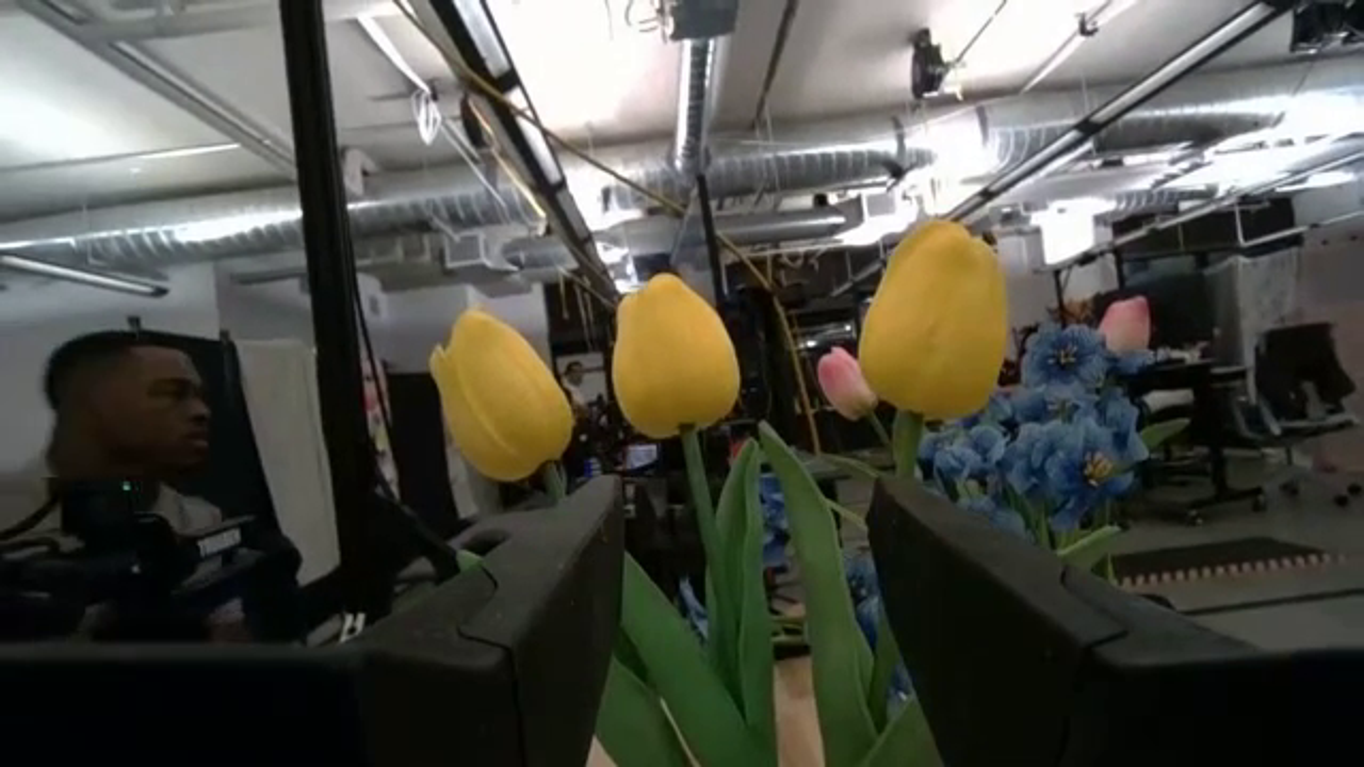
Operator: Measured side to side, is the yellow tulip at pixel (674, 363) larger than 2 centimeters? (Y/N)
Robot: Y
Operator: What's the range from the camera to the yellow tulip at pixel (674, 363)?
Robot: The camera is 191 millimeters from the yellow tulip at pixel (674, 363).
